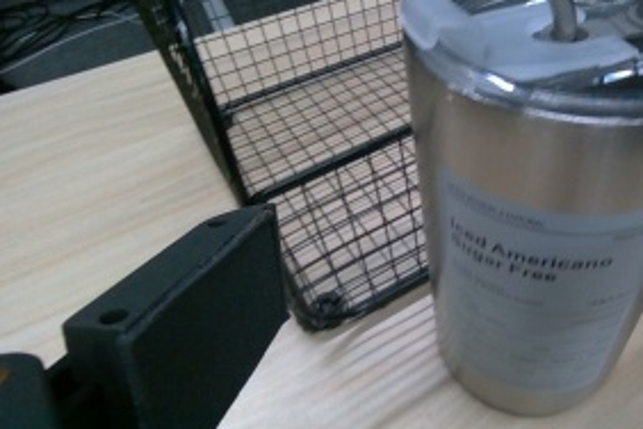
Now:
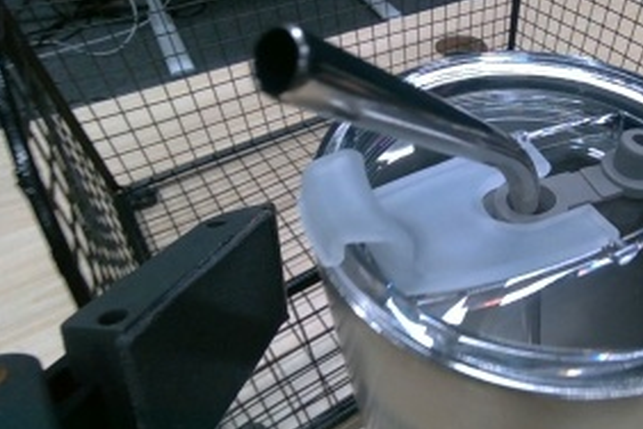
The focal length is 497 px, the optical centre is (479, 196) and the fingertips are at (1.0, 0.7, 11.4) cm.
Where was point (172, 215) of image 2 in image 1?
[248, 134]
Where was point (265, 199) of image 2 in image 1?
[327, 121]
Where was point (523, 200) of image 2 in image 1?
[564, 33]
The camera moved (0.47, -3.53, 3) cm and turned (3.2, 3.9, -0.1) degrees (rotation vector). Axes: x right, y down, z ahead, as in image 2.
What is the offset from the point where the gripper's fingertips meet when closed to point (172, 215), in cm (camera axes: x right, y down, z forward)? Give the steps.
In image 1: (248, 134)
Lens distortion: small
With the camera's turn undone = (248, 134) rotated by (-3.2, -3.9, 0.1) degrees = (207, 160)
Parallax in y = 160 − 215 = -55 px
Pixels from centre = 160 − 196 = -36 px
Depth = (focal length × move down − pixels from centre × move ahead) ÷ parallax = (497 × (-3.53) − (-36) × 3) ÷ (-55) = (-1754.41 − (-108)) ÷ (-55) = -1646.41 ÷ (-55) = 29.9 cm
Right of the camera ≈ -18.7 cm
Down from the camera ≈ 1.1 cm
From the fingertips = (right, down, depth) − fingertips = (-18.7, 1.1, 29.9) − (1.0, 0.7, 11.4) = (-19.7, 0.4, 18.5) cm
If I closed now, would that point be between the fingertips? no
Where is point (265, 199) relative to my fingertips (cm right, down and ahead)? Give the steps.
In image 1: (327, 121)
Lens distortion: small
With the camera's turn undone = (327, 121) rotated by (-3.2, -3.9, 0.1) degrees = (290, 147)
Parallax in y = 147 − 199 = -52 px
Pixels from centre = 147 − 196 = -49 px
Depth = (focal length × move down − pixels from centre × move ahead) ÷ parallax = (497 × (-3.53) − (-49) × 3) ÷ (-52) = (-1754.41 − (-147)) ÷ (-52) = -1607.41 ÷ (-52) = 30.9 cm
Right of the camera = (x − centre x) × depth ÷ focal length = (265 − 479) × 30.9 ÷ 497 = -13.3 cm
Down from the camera = (y − centre y) × depth ÷ focal length = (199 − 196) × 30.9 ÷ 497 = 0.2 cm
From the fingertips = (right, down, depth) − fingertips = (-13.3, 0.2, 30.9) − (1.0, 0.7, 11.4) = (-14.3, -0.5, 19.5) cm
If I closed now, would that point be between the fingertips? no
